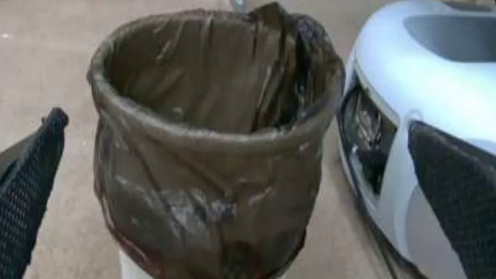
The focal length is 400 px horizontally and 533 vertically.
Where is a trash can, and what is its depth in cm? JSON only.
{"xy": [211, 182], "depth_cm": 33.0}
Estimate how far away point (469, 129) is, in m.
0.494
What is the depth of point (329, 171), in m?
0.776
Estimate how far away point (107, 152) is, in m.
0.385
